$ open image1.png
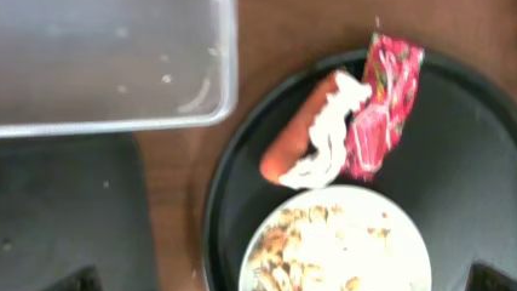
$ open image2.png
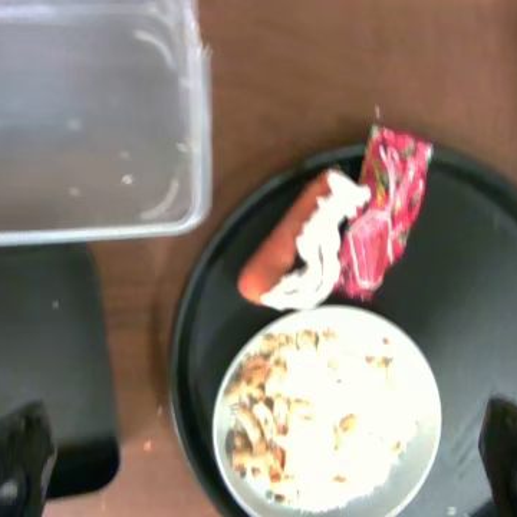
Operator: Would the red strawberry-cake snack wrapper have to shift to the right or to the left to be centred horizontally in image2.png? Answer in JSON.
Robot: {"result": "left"}
